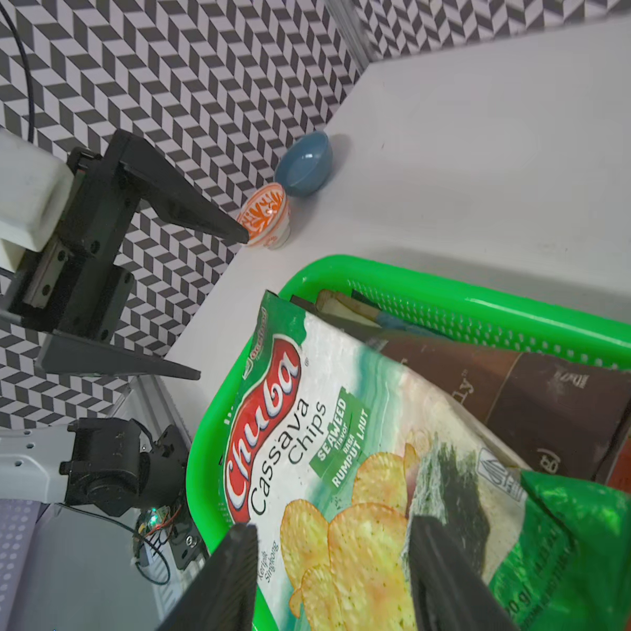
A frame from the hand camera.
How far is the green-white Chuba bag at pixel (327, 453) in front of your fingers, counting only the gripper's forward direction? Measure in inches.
4.0in.
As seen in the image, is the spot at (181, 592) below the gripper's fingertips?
Yes.
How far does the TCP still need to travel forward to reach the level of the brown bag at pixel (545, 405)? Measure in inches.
3.1in.
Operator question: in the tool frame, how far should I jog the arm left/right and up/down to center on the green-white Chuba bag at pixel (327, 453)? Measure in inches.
Right by 0.4in and down by 2.9in.
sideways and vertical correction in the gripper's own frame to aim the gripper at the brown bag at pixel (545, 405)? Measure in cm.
Right by 11.4cm and down by 2.1cm.
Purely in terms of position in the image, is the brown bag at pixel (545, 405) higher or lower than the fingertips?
Higher.
